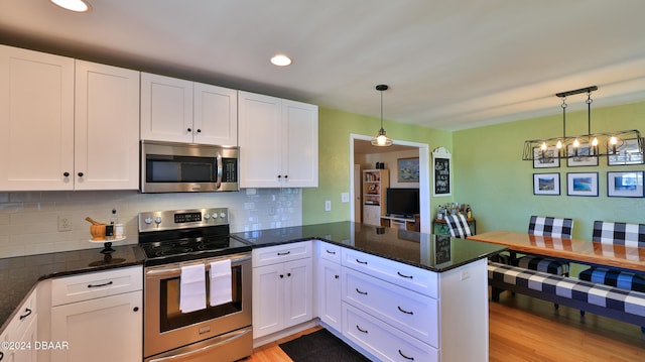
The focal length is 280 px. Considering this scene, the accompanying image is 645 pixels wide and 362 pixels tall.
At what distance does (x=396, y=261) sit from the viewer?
185 centimetres

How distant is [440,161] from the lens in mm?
4812

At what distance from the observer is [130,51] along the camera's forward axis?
1965mm

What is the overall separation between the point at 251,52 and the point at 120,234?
1610mm

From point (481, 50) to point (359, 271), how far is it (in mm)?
1803

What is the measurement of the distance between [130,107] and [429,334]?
2.49 meters

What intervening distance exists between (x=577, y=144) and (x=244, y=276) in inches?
131

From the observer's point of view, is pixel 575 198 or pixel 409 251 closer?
pixel 409 251

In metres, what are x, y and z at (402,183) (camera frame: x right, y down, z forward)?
(2.03, 0.05, 7.16)

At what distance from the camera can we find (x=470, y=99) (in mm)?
3111

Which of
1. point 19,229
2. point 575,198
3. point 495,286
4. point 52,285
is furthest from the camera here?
point 575,198

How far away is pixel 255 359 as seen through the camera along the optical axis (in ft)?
7.29

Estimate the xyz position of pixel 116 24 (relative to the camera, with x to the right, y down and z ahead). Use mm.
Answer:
(-1176, -891, 1615)

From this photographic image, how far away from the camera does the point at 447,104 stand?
3.29 meters

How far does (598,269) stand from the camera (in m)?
2.90

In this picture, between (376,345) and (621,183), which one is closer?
(376,345)

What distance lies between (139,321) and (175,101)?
5.11 feet

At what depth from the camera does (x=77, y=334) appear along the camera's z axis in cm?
164

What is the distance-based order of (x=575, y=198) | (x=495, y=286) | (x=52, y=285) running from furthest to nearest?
(x=575, y=198) → (x=495, y=286) → (x=52, y=285)

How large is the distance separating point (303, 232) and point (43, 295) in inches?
71.9

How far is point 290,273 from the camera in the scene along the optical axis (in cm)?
246

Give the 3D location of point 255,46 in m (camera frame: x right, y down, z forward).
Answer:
(-0.45, -0.90, 1.89)

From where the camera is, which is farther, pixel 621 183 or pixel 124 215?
pixel 621 183
